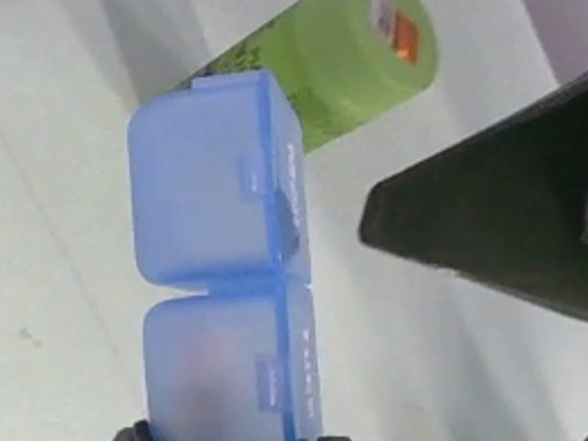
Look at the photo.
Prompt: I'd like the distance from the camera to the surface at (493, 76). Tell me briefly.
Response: The surface at (493, 76) lies at roughly 616mm from the camera.

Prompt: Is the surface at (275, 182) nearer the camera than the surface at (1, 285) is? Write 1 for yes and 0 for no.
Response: 1

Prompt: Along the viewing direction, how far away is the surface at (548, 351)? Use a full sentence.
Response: The range from the camera to the surface at (548, 351) is 563mm.

